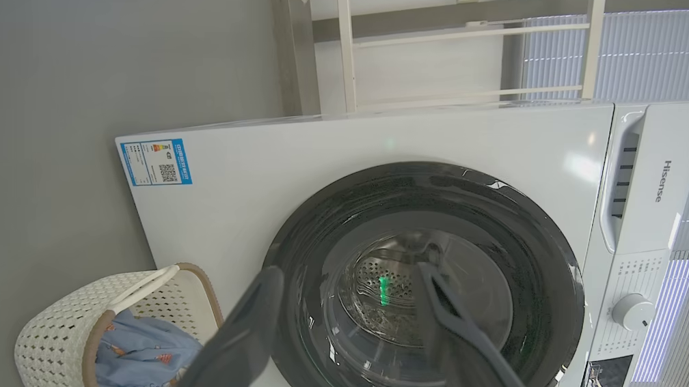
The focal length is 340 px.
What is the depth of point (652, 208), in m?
0.403
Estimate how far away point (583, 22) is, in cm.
90.5
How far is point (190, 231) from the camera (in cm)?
51.2
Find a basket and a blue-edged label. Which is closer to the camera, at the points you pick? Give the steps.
Basket: at (46, 337), depth ≈ 35.4 cm
Blue-edged label: at (155, 158), depth ≈ 47.5 cm
Depths: 35.4 < 47.5
Answer: basket
